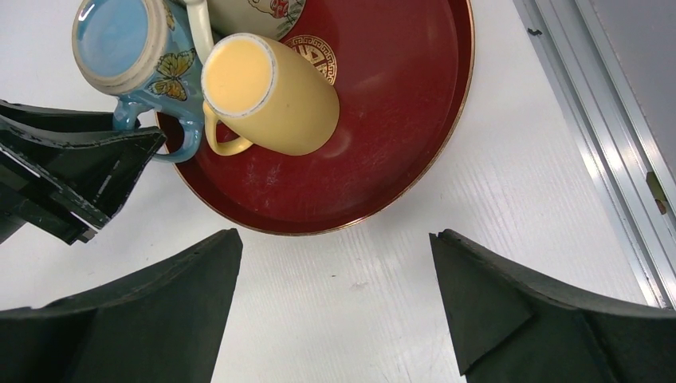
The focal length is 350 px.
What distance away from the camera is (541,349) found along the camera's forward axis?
0.070m

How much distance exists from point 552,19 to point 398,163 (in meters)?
0.181

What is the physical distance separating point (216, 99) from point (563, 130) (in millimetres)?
258

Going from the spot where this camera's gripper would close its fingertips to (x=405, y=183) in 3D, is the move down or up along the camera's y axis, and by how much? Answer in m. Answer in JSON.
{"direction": "up", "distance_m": 0.026}

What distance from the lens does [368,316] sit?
304 millimetres

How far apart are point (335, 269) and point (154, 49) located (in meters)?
0.222

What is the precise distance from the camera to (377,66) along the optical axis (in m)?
0.303

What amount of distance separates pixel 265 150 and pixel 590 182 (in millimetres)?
272

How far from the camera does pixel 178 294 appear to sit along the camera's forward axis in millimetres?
92

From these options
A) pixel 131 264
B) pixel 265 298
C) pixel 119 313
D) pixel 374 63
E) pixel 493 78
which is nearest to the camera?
pixel 119 313

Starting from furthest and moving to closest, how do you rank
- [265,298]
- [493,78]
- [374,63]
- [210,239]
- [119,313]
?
[265,298]
[374,63]
[493,78]
[210,239]
[119,313]

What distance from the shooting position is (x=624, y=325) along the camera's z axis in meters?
0.050

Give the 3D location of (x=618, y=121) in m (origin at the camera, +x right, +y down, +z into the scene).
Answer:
(0.243, -0.063, 0.296)

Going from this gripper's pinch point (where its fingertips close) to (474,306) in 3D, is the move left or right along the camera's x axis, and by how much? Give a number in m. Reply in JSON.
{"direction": "right", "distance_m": 0.043}

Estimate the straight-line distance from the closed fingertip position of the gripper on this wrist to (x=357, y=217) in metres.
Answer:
0.135

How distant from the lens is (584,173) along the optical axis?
0.259 metres

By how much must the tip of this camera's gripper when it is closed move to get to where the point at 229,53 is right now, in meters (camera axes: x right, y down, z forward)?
(-0.071, -0.111, 0.077)

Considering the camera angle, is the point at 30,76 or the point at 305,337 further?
the point at 30,76

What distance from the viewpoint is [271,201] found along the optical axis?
1.079 ft

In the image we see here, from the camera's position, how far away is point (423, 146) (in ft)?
0.946

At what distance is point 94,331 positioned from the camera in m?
0.061

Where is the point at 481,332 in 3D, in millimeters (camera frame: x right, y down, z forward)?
(42, 40, 100)

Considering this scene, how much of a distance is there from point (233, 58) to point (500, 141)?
21.0cm

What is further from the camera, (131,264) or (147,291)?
(131,264)

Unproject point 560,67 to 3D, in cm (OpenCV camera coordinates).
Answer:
(18.4, -10.6, 28.3)

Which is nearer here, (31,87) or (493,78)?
(493,78)

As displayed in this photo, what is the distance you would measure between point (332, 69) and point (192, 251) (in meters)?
0.245
